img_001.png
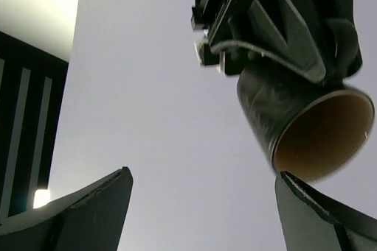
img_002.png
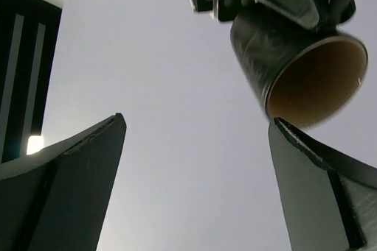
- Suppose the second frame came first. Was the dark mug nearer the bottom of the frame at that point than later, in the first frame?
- no
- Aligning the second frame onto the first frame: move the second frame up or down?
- down
